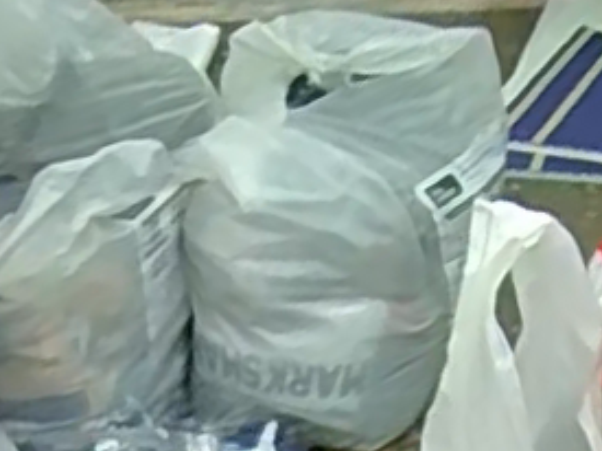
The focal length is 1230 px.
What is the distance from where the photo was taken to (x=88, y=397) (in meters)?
1.347

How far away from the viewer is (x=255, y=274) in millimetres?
1400

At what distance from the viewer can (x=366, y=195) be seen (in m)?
1.437

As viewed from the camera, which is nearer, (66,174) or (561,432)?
(561,432)

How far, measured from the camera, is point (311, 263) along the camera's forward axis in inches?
55.39

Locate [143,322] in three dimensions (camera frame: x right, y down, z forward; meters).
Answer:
(-0.177, 0.109, 1.390)

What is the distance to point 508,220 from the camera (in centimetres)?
69.8

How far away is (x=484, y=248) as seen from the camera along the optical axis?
2.268ft

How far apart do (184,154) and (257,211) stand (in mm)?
128

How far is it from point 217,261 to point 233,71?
0.292 metres

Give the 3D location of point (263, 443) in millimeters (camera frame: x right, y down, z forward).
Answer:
(-41, 243, 1379)

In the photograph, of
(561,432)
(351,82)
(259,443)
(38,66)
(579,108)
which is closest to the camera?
(561,432)

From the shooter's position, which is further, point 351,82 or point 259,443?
point 351,82

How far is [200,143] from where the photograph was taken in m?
1.450

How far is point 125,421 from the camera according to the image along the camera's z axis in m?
1.339

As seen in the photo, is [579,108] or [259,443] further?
[579,108]

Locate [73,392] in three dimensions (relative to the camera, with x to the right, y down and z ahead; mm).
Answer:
(-245, 181, 1338)

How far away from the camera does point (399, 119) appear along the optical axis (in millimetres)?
1526

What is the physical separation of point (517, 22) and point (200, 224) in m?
1.366

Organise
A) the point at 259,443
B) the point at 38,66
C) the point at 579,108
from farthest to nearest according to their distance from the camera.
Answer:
the point at 579,108 > the point at 259,443 > the point at 38,66

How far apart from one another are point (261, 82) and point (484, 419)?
92.2cm

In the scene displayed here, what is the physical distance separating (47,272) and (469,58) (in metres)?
0.592

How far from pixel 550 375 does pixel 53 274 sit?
0.629 m
